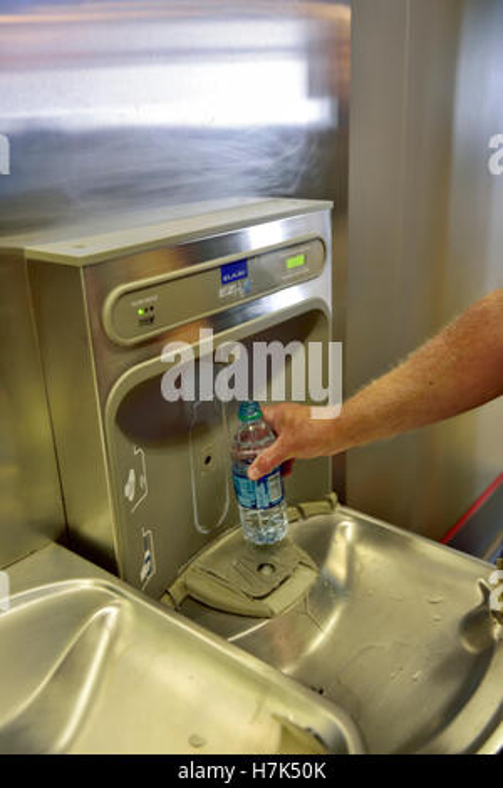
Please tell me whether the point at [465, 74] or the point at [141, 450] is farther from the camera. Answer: the point at [465, 74]
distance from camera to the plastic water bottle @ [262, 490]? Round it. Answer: 126 centimeters
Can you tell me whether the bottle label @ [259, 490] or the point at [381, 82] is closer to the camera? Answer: the bottle label @ [259, 490]
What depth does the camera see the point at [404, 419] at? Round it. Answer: 122 centimeters
